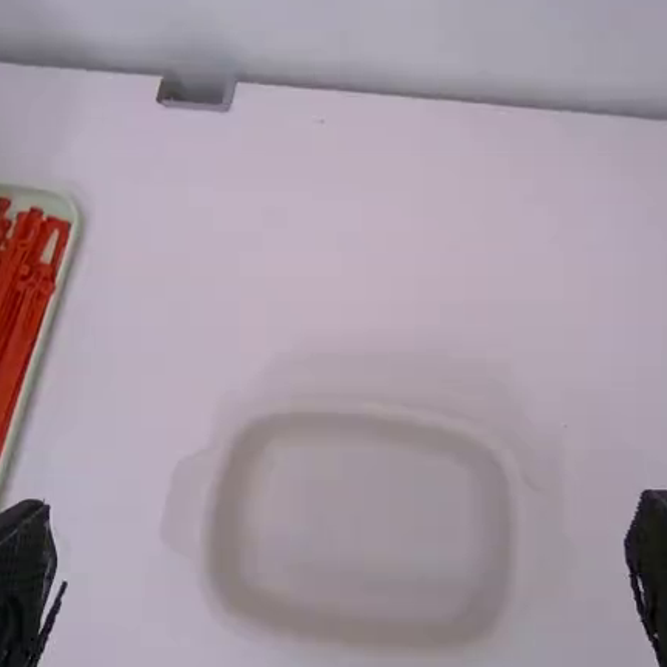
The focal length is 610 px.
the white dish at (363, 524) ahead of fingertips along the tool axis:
8.9 inches
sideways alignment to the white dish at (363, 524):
0.5 inches right
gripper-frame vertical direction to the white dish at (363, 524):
down
